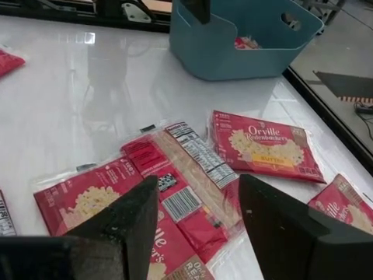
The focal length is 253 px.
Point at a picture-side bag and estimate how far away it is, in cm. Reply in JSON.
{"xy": [265, 148], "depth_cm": 35.6}
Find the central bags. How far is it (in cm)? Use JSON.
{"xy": [195, 210], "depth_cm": 26.6}
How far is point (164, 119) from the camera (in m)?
0.354
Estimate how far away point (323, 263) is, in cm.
5.5
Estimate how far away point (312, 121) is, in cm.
45.9
